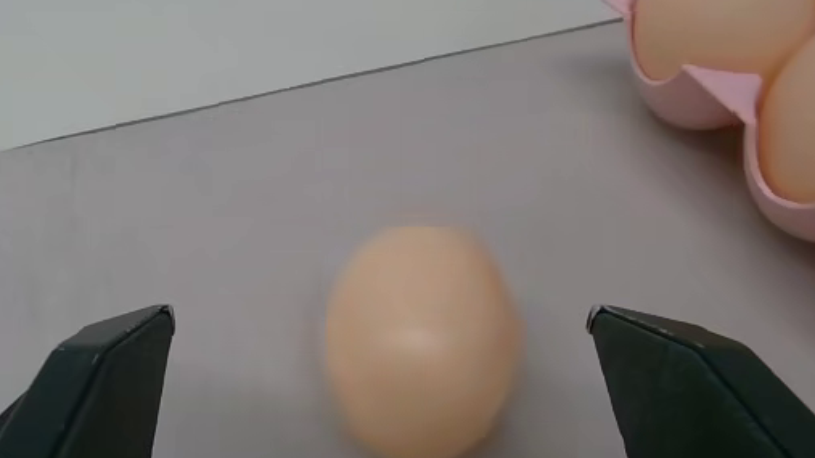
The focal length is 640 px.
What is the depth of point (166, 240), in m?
0.168
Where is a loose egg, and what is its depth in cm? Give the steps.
Pixel: (423, 343)
Endpoints: (325, 347), (523, 347)
Size in pixels = 523 − 325 = 198 px
True size ≈ 3.9 cm
Distance from the camera = focal length × true size ÷ size in pixels = 640 × 3.9 ÷ 198 = 12.6 cm
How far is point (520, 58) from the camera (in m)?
0.205
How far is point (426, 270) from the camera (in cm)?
11.8
